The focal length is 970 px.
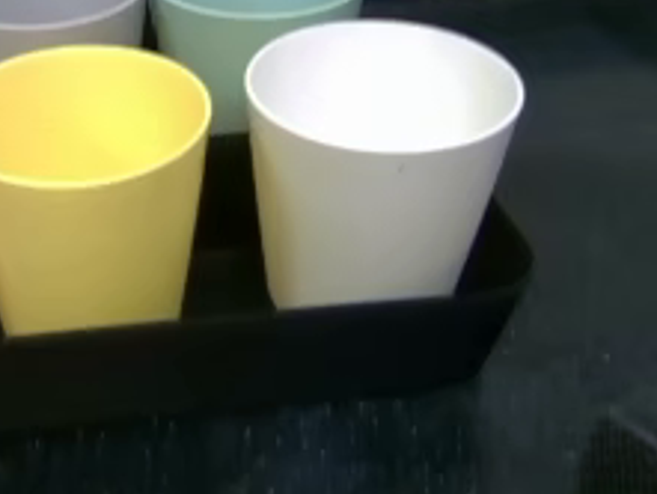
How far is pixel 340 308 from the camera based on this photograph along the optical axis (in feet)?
0.91

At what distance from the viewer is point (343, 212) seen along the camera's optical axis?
0.27 meters

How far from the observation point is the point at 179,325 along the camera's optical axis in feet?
0.86

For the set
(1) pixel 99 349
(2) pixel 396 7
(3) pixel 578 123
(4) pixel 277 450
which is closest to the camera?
(1) pixel 99 349

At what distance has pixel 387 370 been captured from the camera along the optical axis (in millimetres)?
300

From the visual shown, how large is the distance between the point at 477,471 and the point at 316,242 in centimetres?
7.6

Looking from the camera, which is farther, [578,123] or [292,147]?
[578,123]

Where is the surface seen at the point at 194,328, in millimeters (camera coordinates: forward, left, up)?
(264, 36, -22)

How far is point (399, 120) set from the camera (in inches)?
12.22

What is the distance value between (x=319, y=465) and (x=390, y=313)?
0.155ft

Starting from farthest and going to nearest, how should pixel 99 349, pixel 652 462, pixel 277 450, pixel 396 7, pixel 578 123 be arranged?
pixel 396 7 → pixel 578 123 → pixel 277 450 → pixel 99 349 → pixel 652 462

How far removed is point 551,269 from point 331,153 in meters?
0.14

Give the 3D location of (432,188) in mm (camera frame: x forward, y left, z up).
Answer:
(265, -25, 15)

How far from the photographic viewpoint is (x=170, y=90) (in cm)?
27.2

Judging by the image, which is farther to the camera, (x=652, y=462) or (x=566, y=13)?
(x=566, y=13)

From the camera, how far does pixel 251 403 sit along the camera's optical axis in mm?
295

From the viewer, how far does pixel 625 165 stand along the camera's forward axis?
42.1cm

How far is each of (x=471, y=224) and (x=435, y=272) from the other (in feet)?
0.05

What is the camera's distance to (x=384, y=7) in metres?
0.52

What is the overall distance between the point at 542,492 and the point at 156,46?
0.20m

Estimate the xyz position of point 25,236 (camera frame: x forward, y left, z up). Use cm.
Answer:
(23.6, 7.6, 0.2)

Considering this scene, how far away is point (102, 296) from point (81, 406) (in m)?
0.04

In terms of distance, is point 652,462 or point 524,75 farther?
point 524,75
